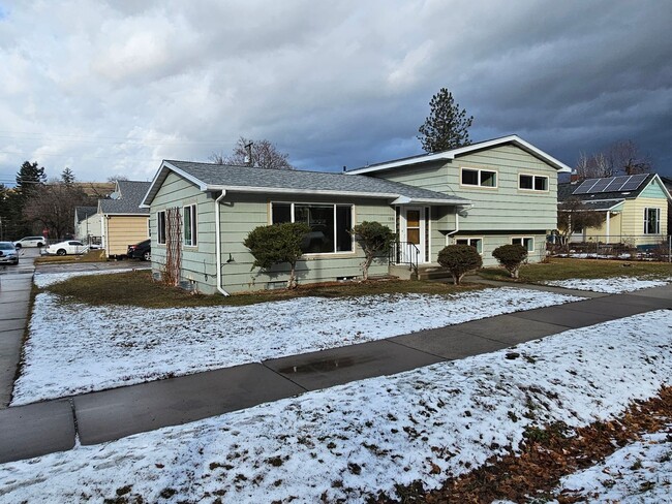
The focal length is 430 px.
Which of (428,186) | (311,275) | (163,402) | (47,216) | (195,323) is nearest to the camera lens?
(163,402)

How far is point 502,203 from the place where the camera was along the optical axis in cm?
1733

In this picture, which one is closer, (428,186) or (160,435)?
(160,435)

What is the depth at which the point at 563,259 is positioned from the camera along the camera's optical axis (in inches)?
867

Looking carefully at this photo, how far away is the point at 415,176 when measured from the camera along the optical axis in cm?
1691

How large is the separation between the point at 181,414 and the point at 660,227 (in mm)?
34996

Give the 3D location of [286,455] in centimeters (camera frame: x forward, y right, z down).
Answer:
(348, -39, 164)

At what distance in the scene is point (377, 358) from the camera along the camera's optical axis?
6.04 meters

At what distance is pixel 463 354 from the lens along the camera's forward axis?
615 centimetres

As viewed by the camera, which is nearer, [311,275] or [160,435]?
[160,435]

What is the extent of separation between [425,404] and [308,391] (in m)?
1.29

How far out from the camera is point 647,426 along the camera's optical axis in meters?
4.66

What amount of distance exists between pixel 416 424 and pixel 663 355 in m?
4.58

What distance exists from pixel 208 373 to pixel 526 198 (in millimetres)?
16388

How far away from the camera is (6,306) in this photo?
1101 centimetres

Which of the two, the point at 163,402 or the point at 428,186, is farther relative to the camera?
the point at 428,186

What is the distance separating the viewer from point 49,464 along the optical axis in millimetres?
3369

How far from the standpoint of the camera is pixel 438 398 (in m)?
4.53

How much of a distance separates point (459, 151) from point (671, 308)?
8286 millimetres

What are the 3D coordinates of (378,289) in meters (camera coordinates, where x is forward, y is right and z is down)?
(12.03, 1.19, 1.04)

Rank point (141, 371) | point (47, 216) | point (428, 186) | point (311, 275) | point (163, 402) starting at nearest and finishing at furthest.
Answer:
point (163, 402)
point (141, 371)
point (311, 275)
point (428, 186)
point (47, 216)

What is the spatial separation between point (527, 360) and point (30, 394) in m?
6.01

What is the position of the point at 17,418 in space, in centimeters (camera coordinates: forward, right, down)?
(432, -317, 166)
